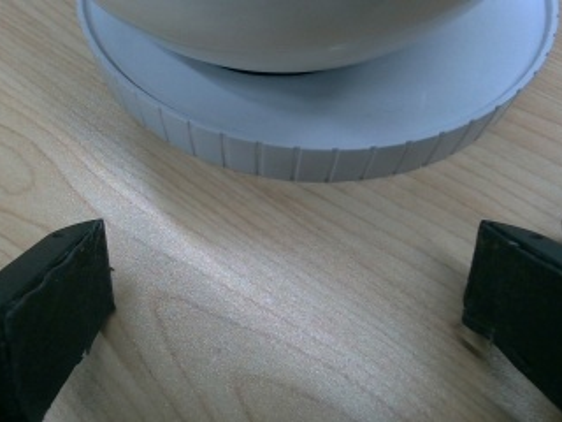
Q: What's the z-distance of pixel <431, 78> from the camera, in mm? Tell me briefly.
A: The depth is 119 millimeters.
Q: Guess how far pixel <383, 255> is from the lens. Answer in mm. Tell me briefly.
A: 105 millimeters.
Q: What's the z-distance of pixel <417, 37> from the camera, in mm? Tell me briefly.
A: Depth: 86 millimeters.
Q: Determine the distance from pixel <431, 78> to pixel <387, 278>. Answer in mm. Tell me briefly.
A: Roughly 63 millimeters in a straight line.
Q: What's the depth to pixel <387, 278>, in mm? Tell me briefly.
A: It's about 102 millimeters away.
